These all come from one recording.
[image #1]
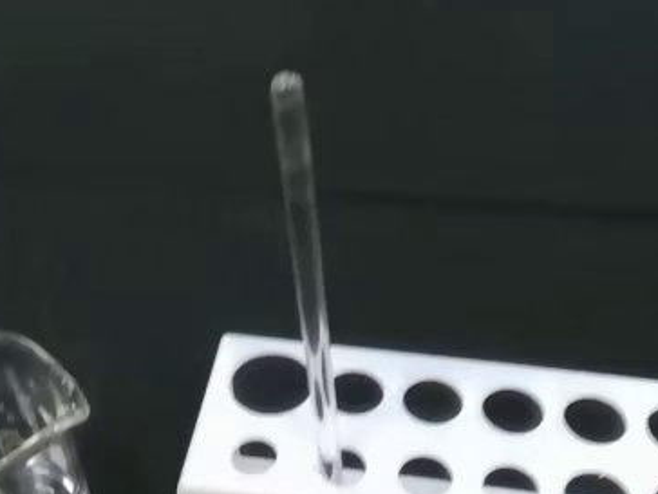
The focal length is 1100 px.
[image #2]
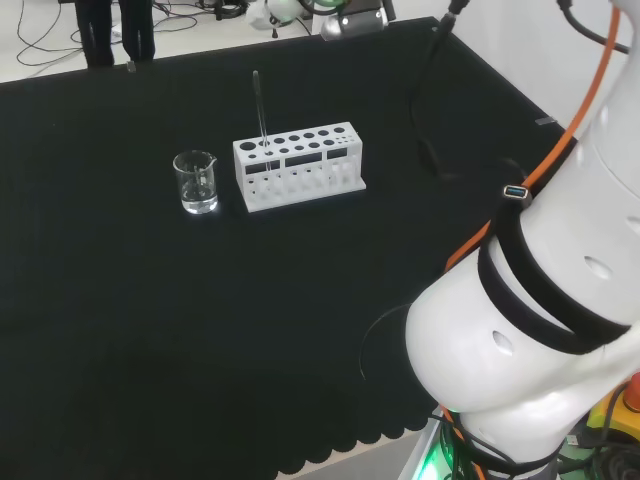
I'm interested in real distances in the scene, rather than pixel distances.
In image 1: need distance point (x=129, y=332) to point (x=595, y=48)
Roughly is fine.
14 in
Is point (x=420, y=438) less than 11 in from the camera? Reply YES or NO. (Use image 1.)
NO
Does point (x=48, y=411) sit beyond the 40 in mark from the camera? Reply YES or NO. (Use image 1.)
NO
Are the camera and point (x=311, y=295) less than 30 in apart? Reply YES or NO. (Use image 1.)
YES
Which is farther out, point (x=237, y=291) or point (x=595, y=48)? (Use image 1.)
point (x=595, y=48)
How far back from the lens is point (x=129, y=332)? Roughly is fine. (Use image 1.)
21 in
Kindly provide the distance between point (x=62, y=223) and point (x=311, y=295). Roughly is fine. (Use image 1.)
13 in
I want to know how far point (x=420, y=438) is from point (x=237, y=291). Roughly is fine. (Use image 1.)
8 in
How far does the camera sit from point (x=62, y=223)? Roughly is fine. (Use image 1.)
24 in
